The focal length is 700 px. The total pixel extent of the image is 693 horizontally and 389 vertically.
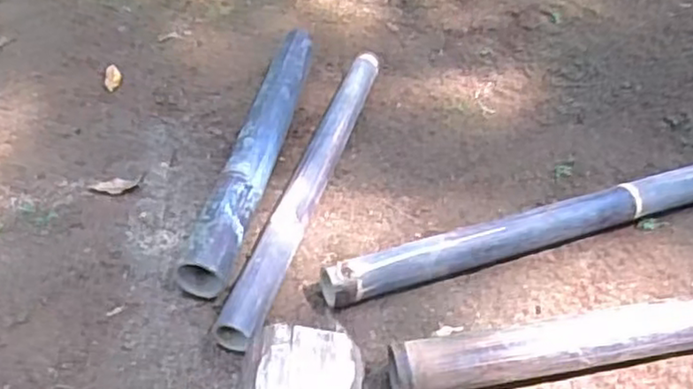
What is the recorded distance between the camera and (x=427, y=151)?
47.58 inches

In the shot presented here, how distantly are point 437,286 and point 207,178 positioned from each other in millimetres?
407

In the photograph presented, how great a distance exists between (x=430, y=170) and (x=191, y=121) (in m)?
0.422

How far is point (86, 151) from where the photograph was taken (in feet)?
3.723

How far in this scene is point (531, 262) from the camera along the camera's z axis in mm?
1042

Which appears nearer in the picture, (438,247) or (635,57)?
(438,247)

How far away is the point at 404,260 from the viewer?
94.8cm

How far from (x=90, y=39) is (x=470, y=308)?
0.891m

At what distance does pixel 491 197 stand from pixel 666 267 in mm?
281

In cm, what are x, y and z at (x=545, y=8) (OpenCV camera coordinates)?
(43.8, -40.9, 153.4)

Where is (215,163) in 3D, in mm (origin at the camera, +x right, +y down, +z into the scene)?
(-216, -50, 1147)

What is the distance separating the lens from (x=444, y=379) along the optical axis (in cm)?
82.9

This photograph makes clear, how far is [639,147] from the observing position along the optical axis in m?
1.265

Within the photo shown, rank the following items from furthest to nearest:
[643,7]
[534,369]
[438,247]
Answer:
[643,7]
[438,247]
[534,369]

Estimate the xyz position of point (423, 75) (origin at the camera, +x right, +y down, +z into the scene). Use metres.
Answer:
(0.153, -0.235, 1.378)

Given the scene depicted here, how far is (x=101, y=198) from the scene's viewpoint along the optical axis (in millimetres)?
1061

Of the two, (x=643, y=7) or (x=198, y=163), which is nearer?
(x=198, y=163)

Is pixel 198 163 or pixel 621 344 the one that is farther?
pixel 198 163

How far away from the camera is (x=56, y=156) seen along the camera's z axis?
112.2 centimetres

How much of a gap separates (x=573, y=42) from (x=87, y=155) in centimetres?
97.9

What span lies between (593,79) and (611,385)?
26.89 inches

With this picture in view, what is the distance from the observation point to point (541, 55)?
4.655 feet

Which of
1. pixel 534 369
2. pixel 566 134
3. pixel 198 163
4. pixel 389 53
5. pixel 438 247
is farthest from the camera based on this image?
pixel 389 53
